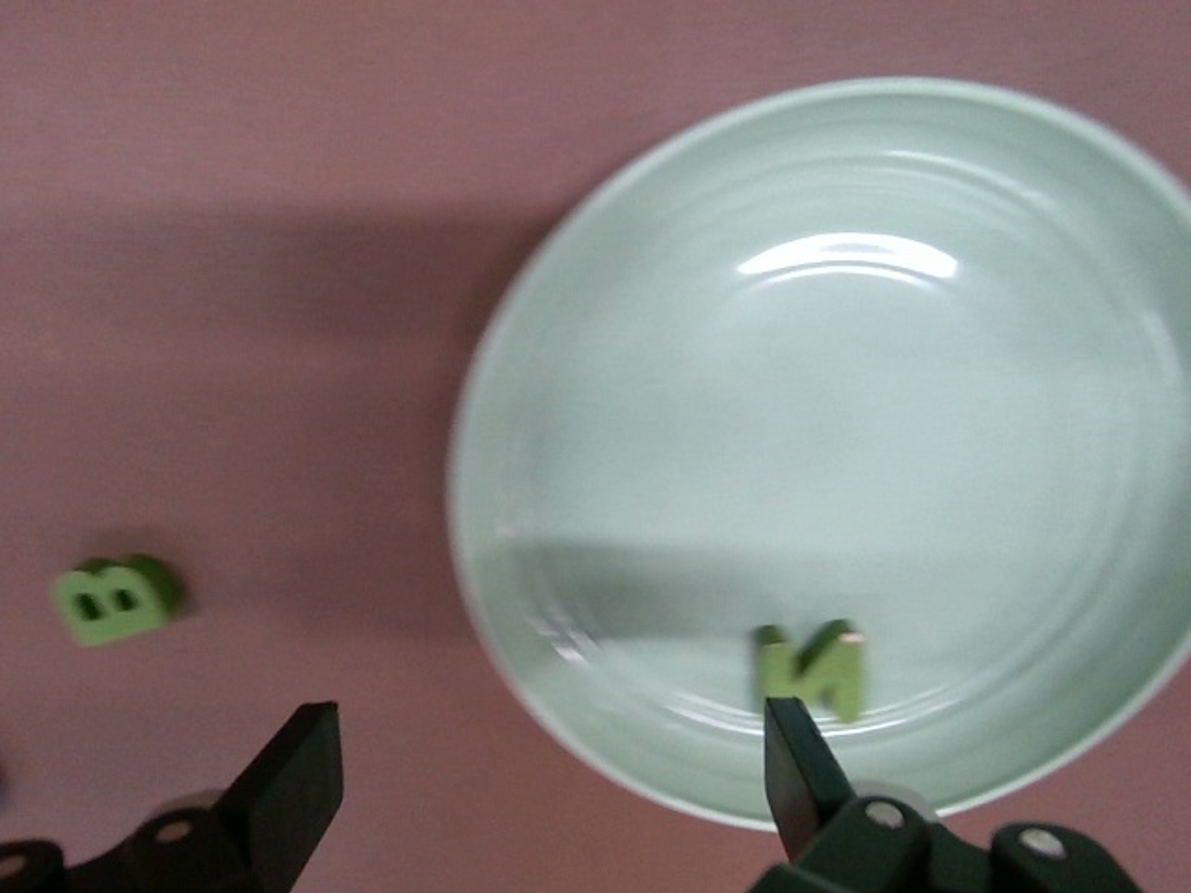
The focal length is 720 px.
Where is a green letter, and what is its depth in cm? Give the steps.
Location: (814, 666)
Edge pixels: (752, 671), (866, 671)
Apparent size = 866 − 752 = 114 px
Physical size ≈ 3.3 cm
Distance = focal length × physical size ÷ apparent size = 720 × 3.3 ÷ 114 = 20.8 cm
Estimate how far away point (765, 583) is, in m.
0.206
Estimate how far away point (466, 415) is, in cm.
17.0
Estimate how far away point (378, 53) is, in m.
0.172
